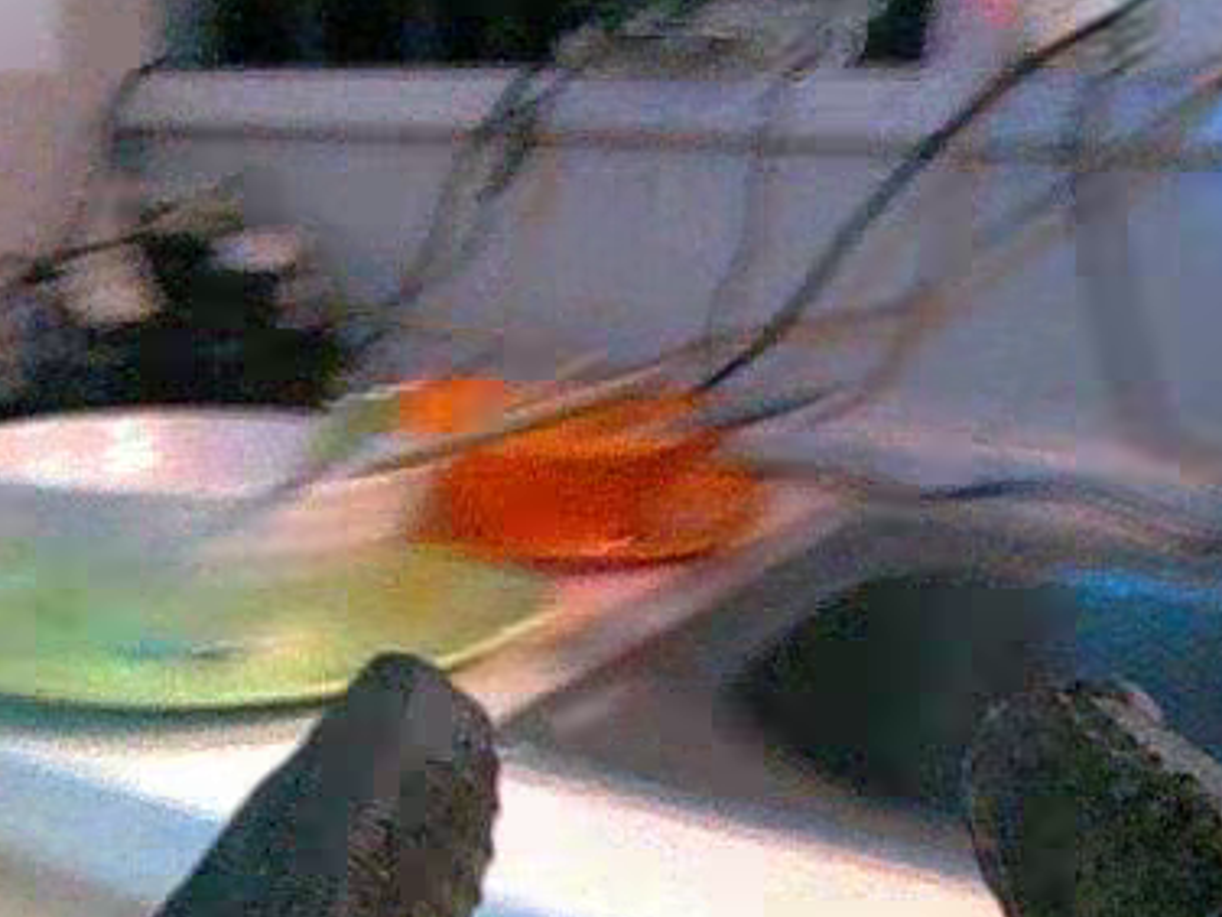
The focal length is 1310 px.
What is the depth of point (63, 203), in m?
0.915
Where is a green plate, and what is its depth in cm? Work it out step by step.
Position in the image: (193, 655)
Edge pixels: (204, 570), (206, 707)
Size in the image = sqrt((206 - 204)^2 + (707 - 570)^2) = 137 px
Actual size: about 4.2 cm
Depth = focal length * actual size / size in the image = 1310 * 4.2 / 137 = 40.2 cm
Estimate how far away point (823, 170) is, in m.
0.717
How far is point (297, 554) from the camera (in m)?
0.398
